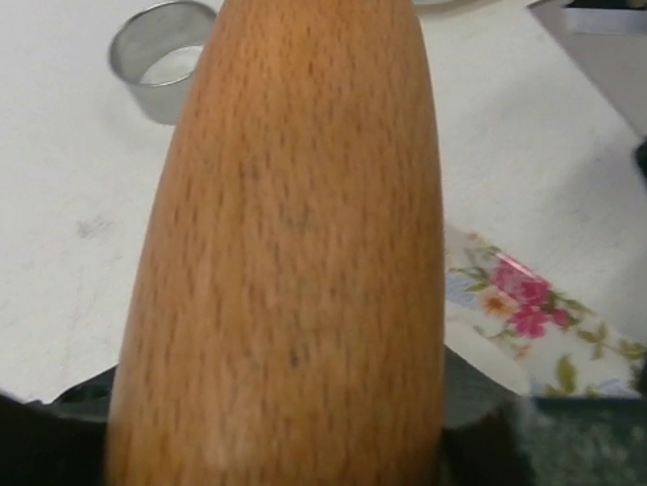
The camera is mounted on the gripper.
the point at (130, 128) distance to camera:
13.9 inches
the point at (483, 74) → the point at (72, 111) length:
10.1 inches
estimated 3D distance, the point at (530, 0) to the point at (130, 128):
10.2 inches
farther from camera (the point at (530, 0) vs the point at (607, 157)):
the point at (530, 0)
